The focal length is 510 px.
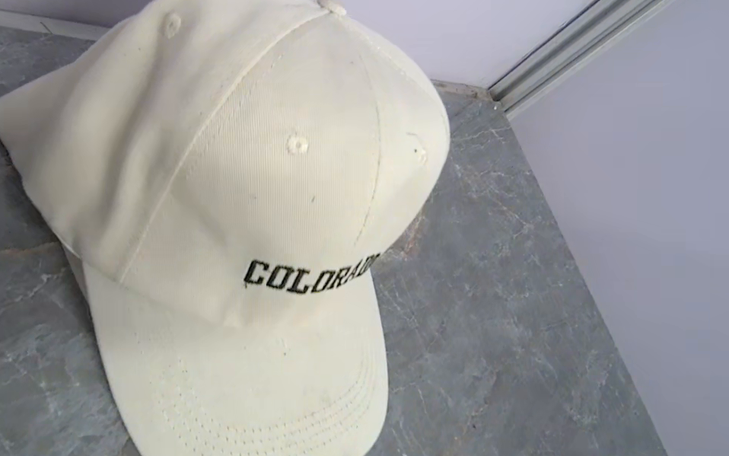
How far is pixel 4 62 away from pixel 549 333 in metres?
0.46

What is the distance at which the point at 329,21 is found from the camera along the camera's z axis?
8.89 inches

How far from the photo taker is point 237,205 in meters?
0.20

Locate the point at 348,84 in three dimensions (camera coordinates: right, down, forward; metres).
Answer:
(-0.009, -0.053, 0.215)

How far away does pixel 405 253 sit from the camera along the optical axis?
40.9 centimetres

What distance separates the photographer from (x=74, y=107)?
0.653ft

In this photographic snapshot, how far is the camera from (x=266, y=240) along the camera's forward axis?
21.6cm

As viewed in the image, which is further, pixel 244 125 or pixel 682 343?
pixel 682 343

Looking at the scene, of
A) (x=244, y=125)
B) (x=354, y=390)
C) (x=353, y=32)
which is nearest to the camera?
(x=244, y=125)

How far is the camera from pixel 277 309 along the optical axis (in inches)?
9.51

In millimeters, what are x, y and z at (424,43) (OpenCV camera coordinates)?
(50, -160, 531)

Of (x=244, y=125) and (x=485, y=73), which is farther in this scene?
(x=485, y=73)

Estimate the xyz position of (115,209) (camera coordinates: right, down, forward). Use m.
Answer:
(-0.105, -0.008, 0.201)

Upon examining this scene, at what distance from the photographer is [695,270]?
0.57m

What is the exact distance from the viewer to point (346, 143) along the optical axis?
209 mm

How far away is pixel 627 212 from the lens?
0.60 metres

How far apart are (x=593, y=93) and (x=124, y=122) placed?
549 mm

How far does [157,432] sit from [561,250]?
18.91 inches

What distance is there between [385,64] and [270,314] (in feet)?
0.39

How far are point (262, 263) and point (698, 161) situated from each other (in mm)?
499

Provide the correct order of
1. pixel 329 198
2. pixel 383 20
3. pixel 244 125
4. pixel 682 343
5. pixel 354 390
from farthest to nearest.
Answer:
pixel 682 343
pixel 383 20
pixel 354 390
pixel 329 198
pixel 244 125

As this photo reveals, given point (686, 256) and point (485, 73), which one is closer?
point (686, 256)

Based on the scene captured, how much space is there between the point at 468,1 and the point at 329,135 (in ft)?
1.17
